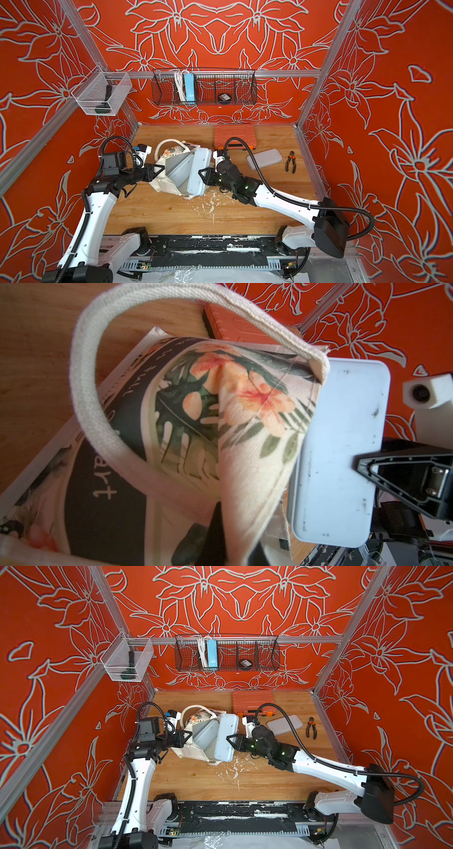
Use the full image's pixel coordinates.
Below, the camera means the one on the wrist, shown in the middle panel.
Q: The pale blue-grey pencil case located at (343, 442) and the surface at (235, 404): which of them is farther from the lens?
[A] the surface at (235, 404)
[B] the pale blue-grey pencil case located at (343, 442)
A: B
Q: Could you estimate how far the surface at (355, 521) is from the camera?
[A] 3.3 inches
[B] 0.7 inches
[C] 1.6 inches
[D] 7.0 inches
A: D
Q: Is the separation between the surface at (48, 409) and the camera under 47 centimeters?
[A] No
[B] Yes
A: B
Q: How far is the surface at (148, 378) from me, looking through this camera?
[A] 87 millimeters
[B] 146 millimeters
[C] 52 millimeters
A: B
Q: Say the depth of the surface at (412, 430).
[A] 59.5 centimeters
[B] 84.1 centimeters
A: A
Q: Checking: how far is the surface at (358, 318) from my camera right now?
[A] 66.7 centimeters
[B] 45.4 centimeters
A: A
